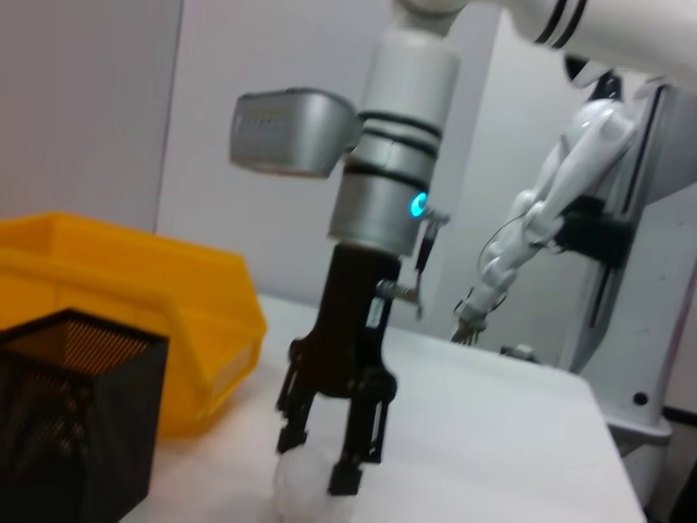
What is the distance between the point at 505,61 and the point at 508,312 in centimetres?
93.4

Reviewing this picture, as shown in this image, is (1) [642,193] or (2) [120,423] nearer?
(2) [120,423]

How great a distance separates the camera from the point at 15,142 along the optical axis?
1.992ft

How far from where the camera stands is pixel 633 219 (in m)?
1.910

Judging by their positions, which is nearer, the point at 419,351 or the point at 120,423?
the point at 120,423

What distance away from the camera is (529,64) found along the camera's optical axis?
244.3cm

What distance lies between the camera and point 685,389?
2.817 metres

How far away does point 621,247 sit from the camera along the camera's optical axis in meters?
1.924

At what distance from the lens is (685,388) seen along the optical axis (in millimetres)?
2816

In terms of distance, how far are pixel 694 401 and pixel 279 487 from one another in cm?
288.2

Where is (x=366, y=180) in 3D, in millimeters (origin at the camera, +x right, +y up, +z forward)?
(14, 48, 376)

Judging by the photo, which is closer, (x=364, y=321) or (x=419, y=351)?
(x=364, y=321)

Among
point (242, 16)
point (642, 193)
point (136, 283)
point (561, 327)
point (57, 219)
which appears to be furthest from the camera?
point (561, 327)

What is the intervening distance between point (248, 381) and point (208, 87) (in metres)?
0.436

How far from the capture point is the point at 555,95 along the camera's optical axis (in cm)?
244.7

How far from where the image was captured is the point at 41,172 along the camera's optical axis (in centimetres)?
65.3

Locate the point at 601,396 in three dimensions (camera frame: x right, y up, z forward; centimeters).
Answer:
(78.7, -39.9, 202.4)

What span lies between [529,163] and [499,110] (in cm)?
23.0

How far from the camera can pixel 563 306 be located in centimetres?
250.4

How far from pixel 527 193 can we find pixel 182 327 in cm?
190.0

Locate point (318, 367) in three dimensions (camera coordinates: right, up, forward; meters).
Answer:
(-0.013, -0.061, 0.392)

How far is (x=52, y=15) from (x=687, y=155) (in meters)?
1.724

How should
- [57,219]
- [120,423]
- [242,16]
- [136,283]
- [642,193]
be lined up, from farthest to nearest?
1. [642,193]
2. [242,16]
3. [57,219]
4. [136,283]
5. [120,423]
